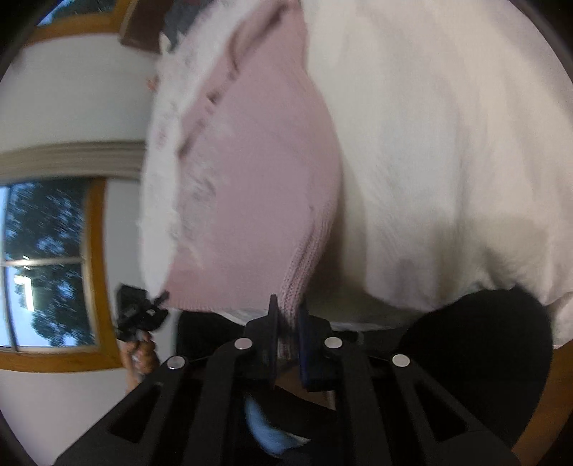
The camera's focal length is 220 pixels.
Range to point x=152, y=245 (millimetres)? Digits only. 740
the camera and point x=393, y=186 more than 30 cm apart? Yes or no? No
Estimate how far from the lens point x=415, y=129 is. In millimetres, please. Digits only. 103
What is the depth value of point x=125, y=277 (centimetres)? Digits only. 128.4
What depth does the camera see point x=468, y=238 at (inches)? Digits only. 3.6
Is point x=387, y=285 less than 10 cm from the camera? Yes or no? No
